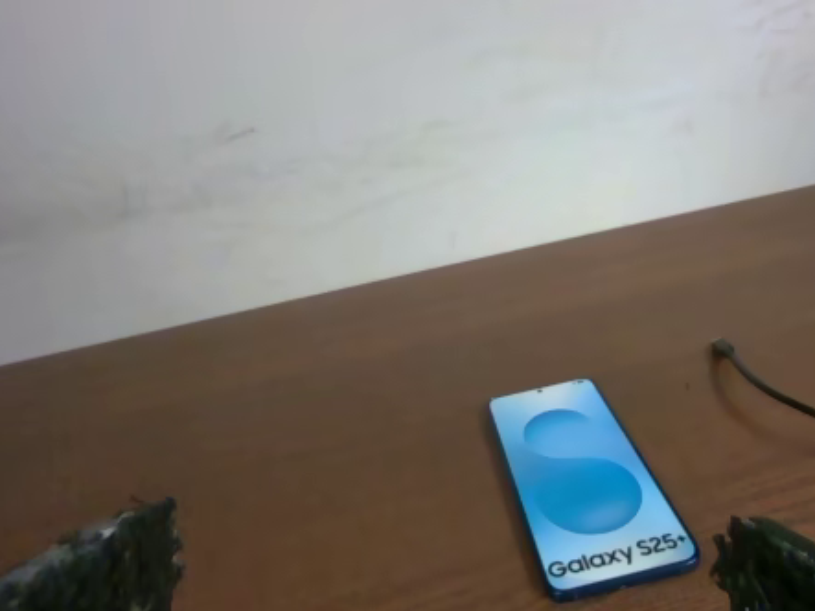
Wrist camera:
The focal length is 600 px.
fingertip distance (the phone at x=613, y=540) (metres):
0.226
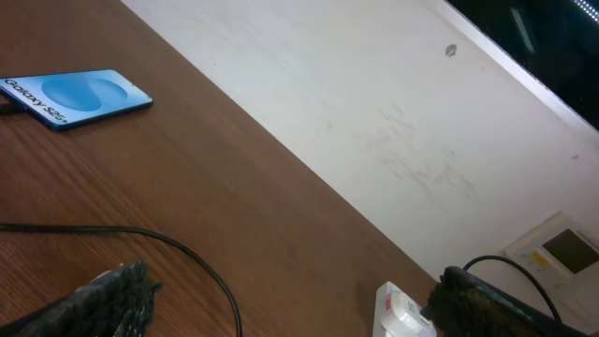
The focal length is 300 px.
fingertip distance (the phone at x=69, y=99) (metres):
0.362
